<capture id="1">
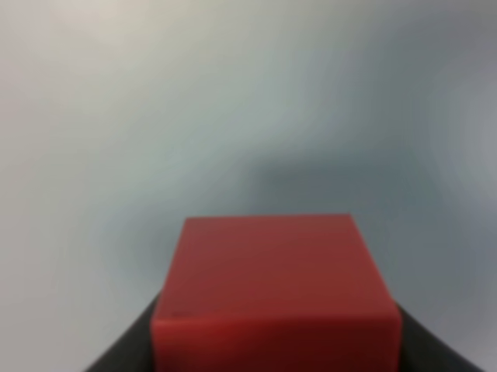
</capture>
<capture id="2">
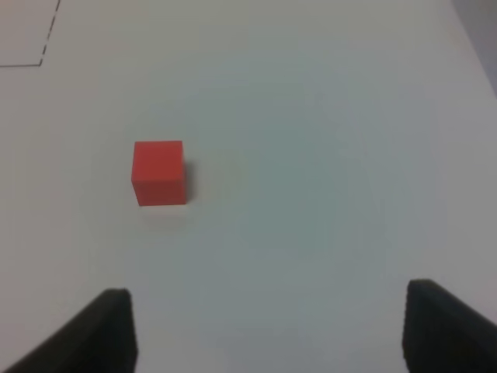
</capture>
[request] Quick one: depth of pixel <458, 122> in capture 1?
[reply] 163 millimeters
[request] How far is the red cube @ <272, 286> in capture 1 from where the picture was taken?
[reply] 95 millimeters
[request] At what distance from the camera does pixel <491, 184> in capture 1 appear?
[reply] 172 millimeters
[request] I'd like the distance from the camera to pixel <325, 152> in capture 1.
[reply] 165 millimeters
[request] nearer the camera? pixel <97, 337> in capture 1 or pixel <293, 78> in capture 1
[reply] pixel <97, 337> in capture 1
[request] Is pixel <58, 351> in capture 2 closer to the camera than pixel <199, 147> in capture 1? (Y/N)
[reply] Y
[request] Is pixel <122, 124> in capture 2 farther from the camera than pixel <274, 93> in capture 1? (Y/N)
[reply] Y
